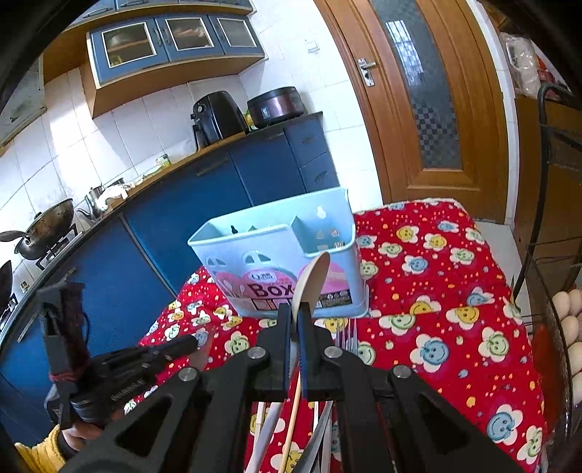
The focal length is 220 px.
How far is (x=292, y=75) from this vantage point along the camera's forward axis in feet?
3.646

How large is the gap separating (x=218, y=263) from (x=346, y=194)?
0.162 metres

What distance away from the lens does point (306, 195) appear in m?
0.240

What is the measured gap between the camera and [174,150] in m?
1.036

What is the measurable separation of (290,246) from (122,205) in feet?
1.859

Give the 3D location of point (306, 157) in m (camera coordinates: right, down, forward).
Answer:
(0.084, -0.535, 1.169)

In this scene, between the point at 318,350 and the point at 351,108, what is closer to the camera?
the point at 318,350

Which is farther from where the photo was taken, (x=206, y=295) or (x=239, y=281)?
(x=206, y=295)

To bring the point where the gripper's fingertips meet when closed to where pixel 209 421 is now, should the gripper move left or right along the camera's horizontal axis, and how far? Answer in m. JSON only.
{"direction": "left", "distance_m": 0.022}

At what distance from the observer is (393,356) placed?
18.2 cm

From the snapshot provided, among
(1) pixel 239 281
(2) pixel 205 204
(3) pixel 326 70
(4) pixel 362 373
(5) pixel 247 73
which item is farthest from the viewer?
(5) pixel 247 73

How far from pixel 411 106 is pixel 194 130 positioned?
114.6 centimetres

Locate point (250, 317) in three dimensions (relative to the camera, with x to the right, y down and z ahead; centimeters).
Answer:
(-5.8, 9.2, 30.5)

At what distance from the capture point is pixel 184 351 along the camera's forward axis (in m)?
0.194

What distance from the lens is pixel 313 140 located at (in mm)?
1204

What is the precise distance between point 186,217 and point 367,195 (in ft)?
3.899

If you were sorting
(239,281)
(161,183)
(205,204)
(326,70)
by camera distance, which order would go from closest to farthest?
(239,281)
(161,183)
(205,204)
(326,70)

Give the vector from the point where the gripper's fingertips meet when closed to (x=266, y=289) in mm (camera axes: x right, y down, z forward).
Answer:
(-30, 5, 119)

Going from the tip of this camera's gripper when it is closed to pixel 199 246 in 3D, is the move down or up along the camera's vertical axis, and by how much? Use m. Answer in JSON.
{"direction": "up", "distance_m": 0.044}

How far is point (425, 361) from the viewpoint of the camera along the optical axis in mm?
163

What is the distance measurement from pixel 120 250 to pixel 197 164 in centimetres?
38.6

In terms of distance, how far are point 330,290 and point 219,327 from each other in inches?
6.90

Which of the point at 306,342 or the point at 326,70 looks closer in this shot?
the point at 306,342

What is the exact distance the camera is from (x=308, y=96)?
117.4cm

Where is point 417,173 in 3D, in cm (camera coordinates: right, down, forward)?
(76.1, -48.0, 113.4)

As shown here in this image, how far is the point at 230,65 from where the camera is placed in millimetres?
1007

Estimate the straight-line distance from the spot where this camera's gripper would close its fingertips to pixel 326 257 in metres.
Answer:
0.048
